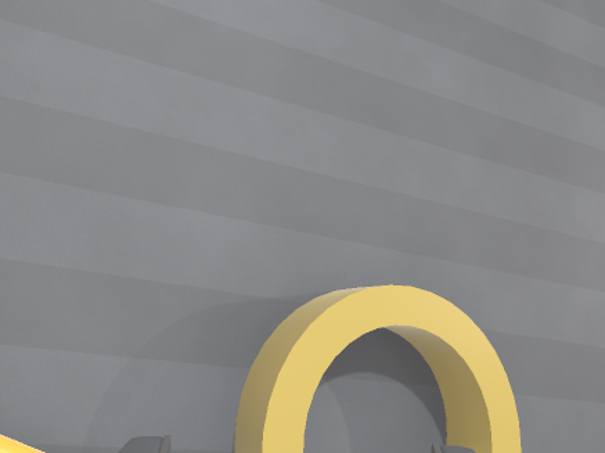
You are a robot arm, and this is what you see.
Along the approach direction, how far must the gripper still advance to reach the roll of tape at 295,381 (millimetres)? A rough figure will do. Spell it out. Sixty-three millimetres
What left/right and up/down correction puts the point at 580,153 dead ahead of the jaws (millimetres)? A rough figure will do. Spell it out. One hundred fifty-three millimetres right / nineteen millimetres up
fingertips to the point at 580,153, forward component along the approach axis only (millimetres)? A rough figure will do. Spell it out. One hundred ninety-seven millimetres
